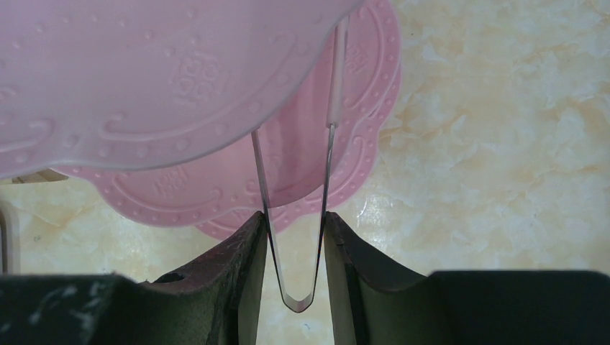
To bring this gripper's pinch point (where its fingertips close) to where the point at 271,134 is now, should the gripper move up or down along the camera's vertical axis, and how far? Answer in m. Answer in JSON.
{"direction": "up", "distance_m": 0.042}

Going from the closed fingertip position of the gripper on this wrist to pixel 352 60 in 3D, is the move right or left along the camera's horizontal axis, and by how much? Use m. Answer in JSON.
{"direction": "right", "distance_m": 0.028}

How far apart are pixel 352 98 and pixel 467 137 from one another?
163 millimetres

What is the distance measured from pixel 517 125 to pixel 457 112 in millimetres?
55

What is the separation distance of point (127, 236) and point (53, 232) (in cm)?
6.8

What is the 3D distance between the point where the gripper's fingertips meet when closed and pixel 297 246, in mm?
134

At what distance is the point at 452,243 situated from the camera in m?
0.275

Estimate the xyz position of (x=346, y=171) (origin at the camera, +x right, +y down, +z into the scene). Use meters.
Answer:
(0.034, -0.003, 0.261)

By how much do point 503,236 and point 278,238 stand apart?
0.200m

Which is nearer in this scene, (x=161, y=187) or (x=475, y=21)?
(x=161, y=187)

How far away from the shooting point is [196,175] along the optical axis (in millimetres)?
156

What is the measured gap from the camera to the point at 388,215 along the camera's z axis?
0.900 feet

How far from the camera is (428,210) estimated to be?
0.274 m

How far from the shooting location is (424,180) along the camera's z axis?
0.894 feet

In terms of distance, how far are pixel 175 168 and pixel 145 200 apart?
0.069ft

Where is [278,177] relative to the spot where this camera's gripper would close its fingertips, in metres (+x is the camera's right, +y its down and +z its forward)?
(-0.010, -0.019, 0.011)

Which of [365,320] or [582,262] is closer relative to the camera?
[365,320]

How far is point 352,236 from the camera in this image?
0.355 ft

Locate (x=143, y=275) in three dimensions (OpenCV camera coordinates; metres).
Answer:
(-0.146, 0.091, 0.279)

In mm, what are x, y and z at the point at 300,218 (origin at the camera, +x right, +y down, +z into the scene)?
(-4, 39, 275)

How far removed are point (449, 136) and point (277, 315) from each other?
0.220 metres

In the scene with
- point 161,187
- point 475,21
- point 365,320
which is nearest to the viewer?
point 365,320

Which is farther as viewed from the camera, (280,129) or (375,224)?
(375,224)

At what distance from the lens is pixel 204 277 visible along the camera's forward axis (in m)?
0.074

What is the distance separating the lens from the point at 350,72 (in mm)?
159

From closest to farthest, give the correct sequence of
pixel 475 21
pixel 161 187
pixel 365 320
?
pixel 365 320 < pixel 161 187 < pixel 475 21

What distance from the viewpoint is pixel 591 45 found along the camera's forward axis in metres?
0.265
